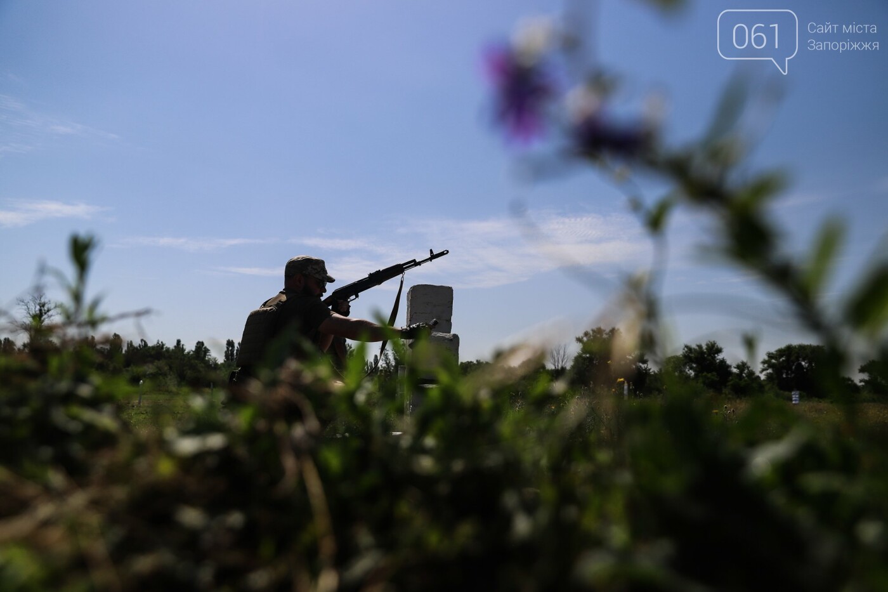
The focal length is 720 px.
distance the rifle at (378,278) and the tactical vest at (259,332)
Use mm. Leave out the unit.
1455

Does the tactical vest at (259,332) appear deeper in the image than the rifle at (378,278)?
No.

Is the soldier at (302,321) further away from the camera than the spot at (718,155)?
Yes.

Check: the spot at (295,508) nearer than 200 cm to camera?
Yes.

